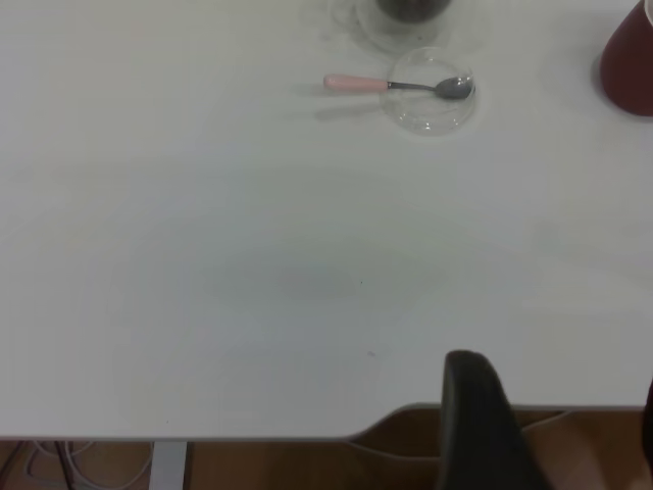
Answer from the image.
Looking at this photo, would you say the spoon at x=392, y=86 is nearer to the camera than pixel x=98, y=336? no
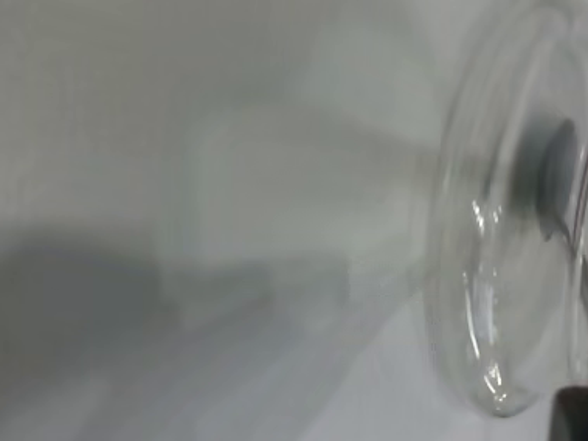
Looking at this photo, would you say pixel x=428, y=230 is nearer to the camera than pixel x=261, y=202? no
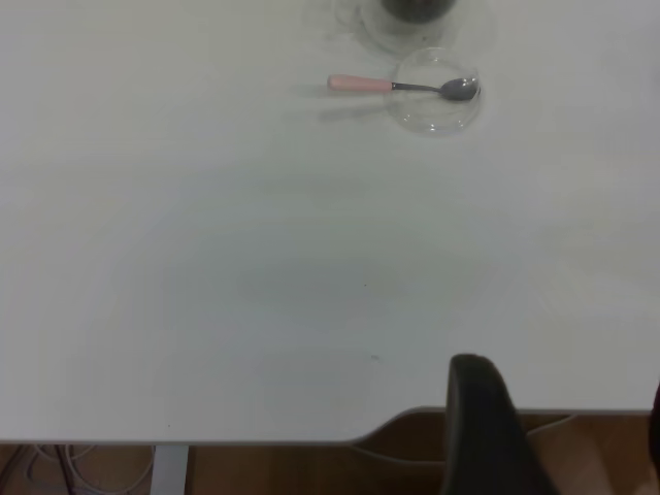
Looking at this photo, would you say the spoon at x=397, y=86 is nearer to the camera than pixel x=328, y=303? no
